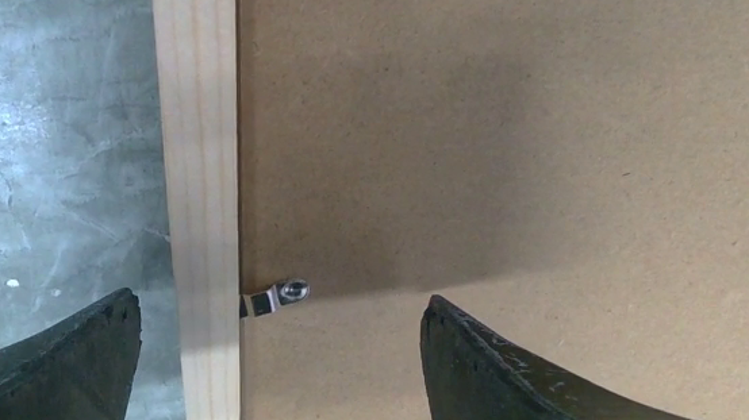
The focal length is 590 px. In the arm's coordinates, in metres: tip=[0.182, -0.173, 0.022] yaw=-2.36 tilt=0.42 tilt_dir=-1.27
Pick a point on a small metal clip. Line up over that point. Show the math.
Small metal clip: pixel (287, 292)
Going straight down, the gripper lands at: (272, 275)
Error right in the image ≈ 0.004 m
Error up in the image ≈ -0.006 m
Image right, in the arm's axes = (cos(yaw), sin(yaw)) = (cos(-2.36), sin(-2.36)) = (-0.710, -0.704)
Image up, in the arm's axes = (-sin(yaw), cos(yaw)) = (0.704, -0.710)
Move = error right × image right + error up × image up = 0.004 × (-0.710, -0.704) + (-0.006) × (0.704, -0.710) = (-0.007, 0.001) m
New position = tip + move = (0.182, -0.173) + (-0.007, 0.001) = (0.175, -0.172) m
Distance to move = √((-0.007)² + 0.001²) = 0.007 m
Lined up already (within 0.02 m)? 0.007 < 0.02, so yes
